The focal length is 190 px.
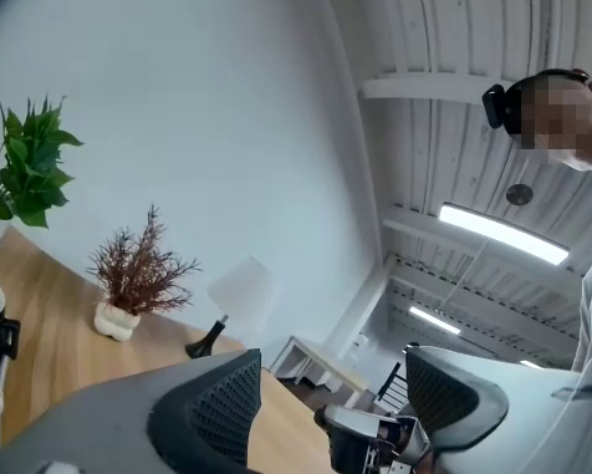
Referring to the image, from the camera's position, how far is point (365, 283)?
2659mm

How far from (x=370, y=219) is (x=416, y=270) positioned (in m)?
1.382

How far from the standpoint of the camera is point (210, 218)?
1030 mm

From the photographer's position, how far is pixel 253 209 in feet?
3.901

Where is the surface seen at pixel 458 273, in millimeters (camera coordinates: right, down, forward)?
(2295, 494, 2036)

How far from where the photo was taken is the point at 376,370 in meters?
2.712

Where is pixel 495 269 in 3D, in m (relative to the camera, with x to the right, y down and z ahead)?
(2.346, 0.351, 1.453)

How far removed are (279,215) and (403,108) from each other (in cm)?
148.5

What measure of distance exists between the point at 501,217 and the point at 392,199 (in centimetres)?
133.7

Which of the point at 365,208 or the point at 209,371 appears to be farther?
the point at 365,208

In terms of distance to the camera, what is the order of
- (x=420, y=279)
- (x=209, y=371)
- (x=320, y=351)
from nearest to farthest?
(x=209, y=371) < (x=320, y=351) < (x=420, y=279)

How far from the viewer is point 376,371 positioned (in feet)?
8.856

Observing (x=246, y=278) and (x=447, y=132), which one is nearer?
(x=246, y=278)

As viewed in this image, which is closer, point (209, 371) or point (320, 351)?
point (209, 371)

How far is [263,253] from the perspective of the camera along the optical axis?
4.352 ft

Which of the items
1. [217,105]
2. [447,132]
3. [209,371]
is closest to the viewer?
[209,371]

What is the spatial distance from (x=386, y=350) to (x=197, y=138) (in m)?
3.908

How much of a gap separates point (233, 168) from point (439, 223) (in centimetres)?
222.6

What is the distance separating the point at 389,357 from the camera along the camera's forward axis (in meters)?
2.751

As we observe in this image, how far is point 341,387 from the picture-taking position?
8.045 ft

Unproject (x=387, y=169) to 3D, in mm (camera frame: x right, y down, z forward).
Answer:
(1055, -820, 1998)

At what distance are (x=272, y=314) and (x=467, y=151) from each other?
7.383 ft

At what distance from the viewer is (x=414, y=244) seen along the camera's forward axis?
7.795ft
